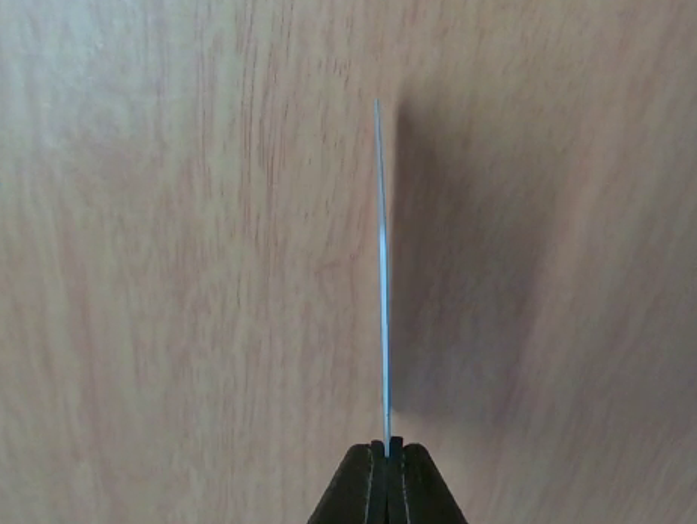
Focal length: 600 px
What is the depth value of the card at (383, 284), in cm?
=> 13.7 cm
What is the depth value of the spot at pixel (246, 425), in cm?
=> 16.5 cm
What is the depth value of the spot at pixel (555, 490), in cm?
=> 16.7 cm
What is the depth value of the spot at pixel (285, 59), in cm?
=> 11.6 cm
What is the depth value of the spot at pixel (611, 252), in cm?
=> 12.9 cm
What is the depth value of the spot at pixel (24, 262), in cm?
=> 14.5 cm
